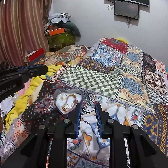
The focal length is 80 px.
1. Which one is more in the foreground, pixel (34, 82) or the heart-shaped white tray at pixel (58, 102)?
The heart-shaped white tray at pixel (58, 102)
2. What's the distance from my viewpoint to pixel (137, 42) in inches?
39.3 in
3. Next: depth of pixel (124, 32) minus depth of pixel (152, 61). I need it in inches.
20.7 in
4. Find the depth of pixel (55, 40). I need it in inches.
52.8 in
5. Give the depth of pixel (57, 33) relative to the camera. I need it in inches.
47.4 in
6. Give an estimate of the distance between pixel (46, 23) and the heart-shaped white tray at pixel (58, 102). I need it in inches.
79.9 in
